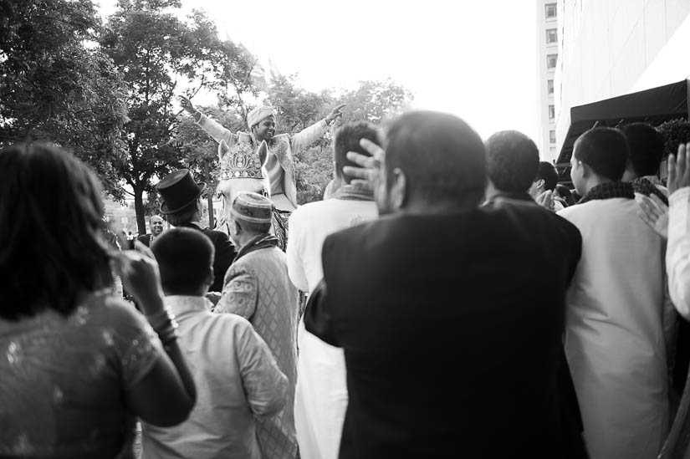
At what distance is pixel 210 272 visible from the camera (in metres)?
3.25

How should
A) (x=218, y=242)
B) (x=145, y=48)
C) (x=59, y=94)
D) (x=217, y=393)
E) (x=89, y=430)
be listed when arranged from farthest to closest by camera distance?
(x=145, y=48) → (x=59, y=94) → (x=218, y=242) → (x=217, y=393) → (x=89, y=430)

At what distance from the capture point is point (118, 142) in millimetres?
27109

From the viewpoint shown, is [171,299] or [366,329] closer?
[366,329]

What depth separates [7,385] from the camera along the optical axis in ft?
5.83

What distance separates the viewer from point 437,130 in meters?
2.01

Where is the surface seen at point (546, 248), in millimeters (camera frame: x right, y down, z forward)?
(570, 54, 2078)

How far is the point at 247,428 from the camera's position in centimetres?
319

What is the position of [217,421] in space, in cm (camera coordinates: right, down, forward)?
(-53, 80, 306)

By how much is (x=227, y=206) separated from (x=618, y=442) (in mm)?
4106

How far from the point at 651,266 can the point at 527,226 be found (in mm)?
1686

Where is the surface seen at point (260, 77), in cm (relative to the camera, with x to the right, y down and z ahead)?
(-622, -1121, 5409)

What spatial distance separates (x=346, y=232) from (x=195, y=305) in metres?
1.29

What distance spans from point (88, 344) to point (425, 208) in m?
0.94

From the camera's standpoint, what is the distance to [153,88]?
40500 millimetres

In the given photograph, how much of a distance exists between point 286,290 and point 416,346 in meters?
2.48

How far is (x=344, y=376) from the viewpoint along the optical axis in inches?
138

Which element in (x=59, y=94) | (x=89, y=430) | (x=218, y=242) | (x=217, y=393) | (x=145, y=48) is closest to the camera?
(x=89, y=430)

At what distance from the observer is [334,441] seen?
3553 mm

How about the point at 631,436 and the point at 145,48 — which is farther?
the point at 145,48

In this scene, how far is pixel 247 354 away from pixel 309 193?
35.8m

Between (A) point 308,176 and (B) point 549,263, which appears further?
(A) point 308,176

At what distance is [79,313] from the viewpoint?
183 centimetres
